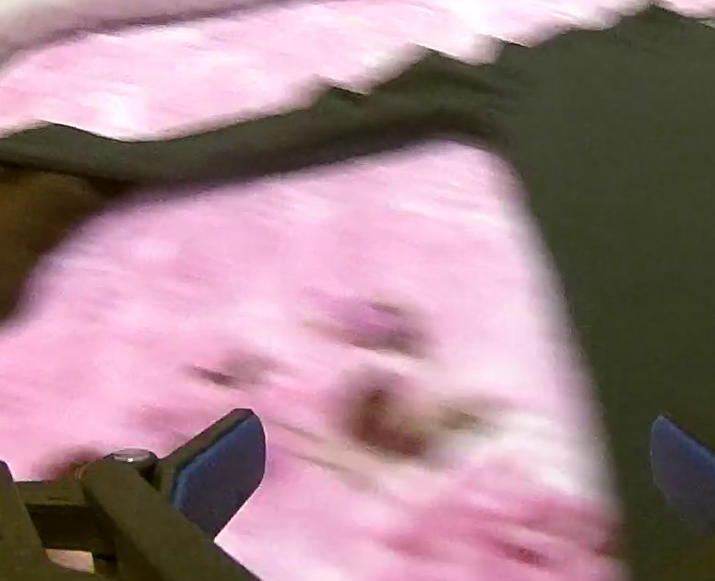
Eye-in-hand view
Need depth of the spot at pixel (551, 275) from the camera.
34.6 centimetres
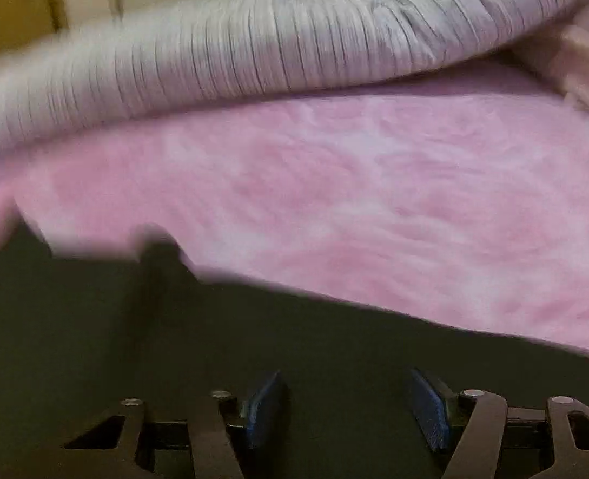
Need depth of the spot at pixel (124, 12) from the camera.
136.2 centimetres
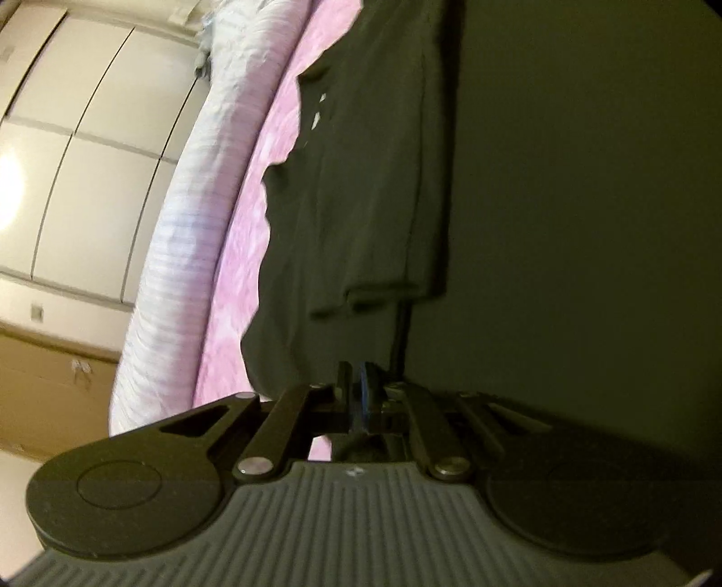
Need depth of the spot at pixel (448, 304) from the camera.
11.8 centimetres
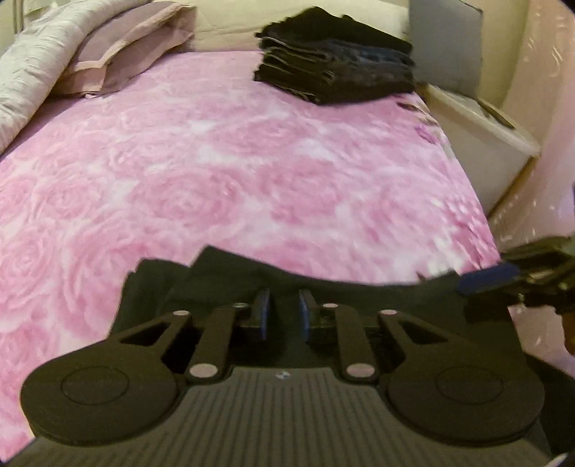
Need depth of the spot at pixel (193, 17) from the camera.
66.4 centimetres
